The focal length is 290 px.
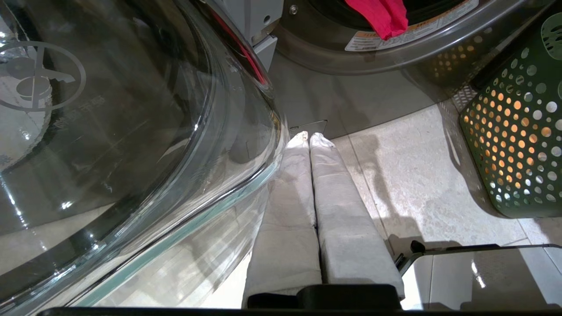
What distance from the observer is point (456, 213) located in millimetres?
731

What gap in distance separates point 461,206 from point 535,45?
1.285 feet

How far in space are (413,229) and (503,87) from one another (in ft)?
1.273

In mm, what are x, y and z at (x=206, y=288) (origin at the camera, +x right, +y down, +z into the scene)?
(-179, 306, 688)

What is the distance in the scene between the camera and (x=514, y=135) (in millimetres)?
624

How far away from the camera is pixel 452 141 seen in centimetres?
79.5

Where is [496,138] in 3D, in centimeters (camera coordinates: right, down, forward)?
(52.2, -5.6, 67.9)

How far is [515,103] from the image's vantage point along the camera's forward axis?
609mm

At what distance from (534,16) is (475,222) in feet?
1.542

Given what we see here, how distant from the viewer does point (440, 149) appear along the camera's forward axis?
787 millimetres

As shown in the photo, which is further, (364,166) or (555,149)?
(364,166)

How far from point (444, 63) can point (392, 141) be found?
25.9 cm

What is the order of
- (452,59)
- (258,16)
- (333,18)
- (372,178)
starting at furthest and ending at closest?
1. (372,178)
2. (452,59)
3. (333,18)
4. (258,16)

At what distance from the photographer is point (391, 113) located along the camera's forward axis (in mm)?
741

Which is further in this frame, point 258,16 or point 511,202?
point 511,202

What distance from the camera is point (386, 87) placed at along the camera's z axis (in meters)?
0.588

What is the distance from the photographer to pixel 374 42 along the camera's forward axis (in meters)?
0.494

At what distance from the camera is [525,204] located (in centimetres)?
63.0

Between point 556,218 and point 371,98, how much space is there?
0.594 metres

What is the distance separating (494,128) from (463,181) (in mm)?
155

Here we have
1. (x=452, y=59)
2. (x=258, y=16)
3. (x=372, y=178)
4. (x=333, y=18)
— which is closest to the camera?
(x=258, y=16)

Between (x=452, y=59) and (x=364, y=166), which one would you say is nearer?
(x=452, y=59)

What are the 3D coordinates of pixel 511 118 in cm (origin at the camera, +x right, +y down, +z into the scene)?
(51.4, -9.7, 62.5)
